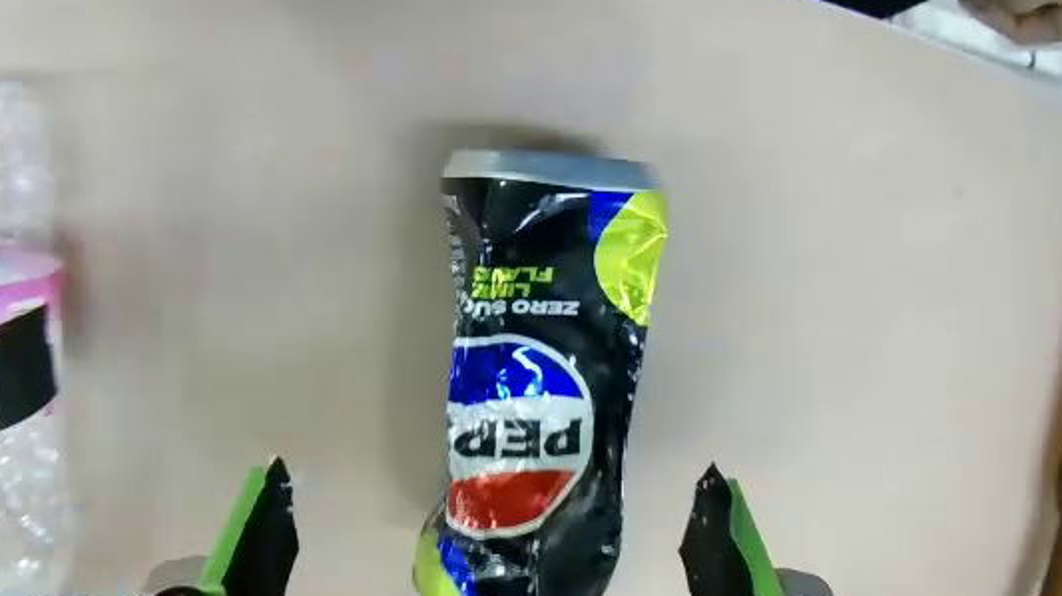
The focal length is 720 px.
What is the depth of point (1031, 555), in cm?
23.3
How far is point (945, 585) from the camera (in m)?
0.230
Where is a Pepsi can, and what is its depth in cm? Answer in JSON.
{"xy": [540, 395], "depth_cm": 15.2}
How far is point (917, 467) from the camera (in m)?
0.215
